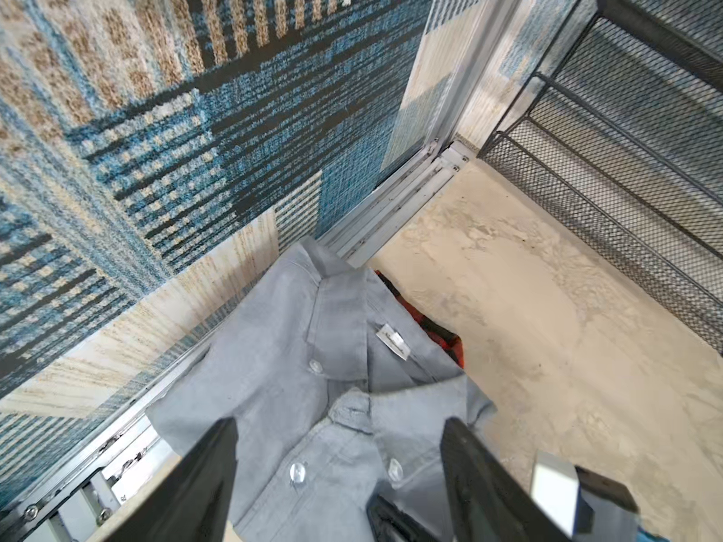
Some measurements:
Looking at this photo, would you say the spot at pixel (645,119) is nearer to the camera than the spot at pixel (448,400)? True or false? False
Give me the depth of the spot at pixel (578,448). Round it. Answer in a sentence. From the lens, the spot at pixel (578,448) is about 14 in away.
Tell me: the spot at pixel (38,498) or the spot at pixel (20,396), which is nearer the camera? Answer in a sentence. Between the spot at pixel (38,498) and the spot at pixel (20,396), the one closer to the camera is the spot at pixel (20,396).
What distance separates the spot at pixel (408,75) from the camera? Round it. Answer in a sentence. From where the picture was taken, the spot at pixel (408,75) is about 14 in away.
Compute the depth of the spot at pixel (429,258) in camera coordinates. Round it. Answer in a sentence. From the viewpoint of this photo, the spot at pixel (429,258) is 17 in away.
Please compute the straight-line distance between the spot at pixel (645,119) and the spot at pixel (578,448). Round it. Answer in a sentence. A string stretched from the spot at pixel (645,119) to the spot at pixel (578,448) would measure 14 in.
